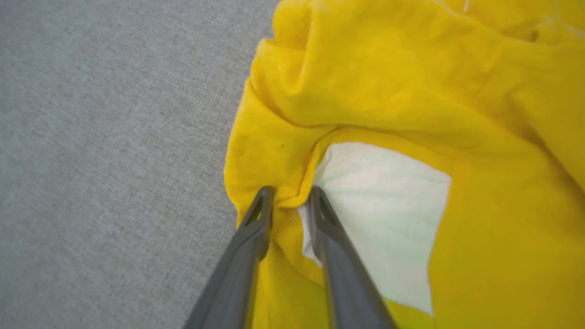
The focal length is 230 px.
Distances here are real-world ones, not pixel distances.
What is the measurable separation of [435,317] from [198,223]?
107mm

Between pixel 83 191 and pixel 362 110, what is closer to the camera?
pixel 362 110

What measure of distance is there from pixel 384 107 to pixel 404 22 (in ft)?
0.10

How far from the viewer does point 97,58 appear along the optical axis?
0.379ft

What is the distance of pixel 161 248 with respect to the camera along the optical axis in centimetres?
9.9

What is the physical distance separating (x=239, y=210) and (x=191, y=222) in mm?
25

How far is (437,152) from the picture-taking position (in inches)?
3.69

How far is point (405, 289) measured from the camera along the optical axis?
9.2 centimetres

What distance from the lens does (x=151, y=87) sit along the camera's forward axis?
0.365ft

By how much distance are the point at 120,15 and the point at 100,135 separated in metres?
0.07

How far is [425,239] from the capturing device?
0.302 feet

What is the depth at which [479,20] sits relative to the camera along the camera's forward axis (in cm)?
9.6

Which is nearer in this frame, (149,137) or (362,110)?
(362,110)

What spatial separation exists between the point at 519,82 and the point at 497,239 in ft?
0.20

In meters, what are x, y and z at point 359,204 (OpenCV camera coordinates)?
(0.029, 0.017, 0.095)

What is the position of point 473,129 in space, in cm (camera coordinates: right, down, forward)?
(7.0, -1.3, 8.4)

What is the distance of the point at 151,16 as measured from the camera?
0.12 m

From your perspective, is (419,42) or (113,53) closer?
(419,42)

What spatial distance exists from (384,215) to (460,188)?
0.110ft

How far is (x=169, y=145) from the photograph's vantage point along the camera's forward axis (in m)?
0.11

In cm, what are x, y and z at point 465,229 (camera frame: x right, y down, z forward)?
(7.2, 2.7, 9.0)
